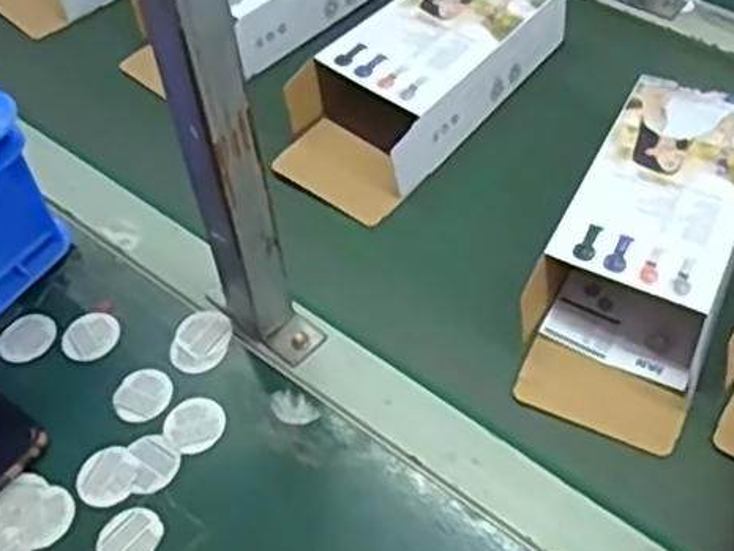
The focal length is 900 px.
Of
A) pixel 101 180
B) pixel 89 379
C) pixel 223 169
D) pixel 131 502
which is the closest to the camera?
pixel 223 169

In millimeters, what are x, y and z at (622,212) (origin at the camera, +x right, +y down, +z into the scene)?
(153, -38, 531)

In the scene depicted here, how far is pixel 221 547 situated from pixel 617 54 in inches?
18.65

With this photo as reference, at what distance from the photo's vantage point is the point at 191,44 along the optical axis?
0.389m

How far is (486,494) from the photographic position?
18.98 inches

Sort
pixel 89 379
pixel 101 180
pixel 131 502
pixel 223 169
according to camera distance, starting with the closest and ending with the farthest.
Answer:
pixel 223 169
pixel 131 502
pixel 89 379
pixel 101 180

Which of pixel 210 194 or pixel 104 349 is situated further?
pixel 104 349

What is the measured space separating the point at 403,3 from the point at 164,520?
40.6 cm

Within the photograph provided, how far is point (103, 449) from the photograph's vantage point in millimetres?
518

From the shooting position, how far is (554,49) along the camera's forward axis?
705 millimetres

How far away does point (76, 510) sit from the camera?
49.7 cm

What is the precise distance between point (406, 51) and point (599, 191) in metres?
0.186

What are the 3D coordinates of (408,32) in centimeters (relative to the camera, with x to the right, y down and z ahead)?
(3.0, -17.7, 65.3)

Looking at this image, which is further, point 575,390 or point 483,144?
point 483,144

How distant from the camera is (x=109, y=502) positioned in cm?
49.7

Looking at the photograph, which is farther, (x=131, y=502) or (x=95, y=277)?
(x=95, y=277)

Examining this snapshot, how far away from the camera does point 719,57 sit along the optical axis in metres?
0.694

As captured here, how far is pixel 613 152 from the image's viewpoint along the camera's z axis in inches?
22.29

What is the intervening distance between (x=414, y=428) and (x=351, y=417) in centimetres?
3.7

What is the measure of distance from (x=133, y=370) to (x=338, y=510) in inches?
6.13

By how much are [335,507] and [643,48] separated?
1.455 ft

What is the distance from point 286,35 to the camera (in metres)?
0.719

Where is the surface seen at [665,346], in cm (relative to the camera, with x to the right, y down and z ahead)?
(17.8, 4.2, 53.1)
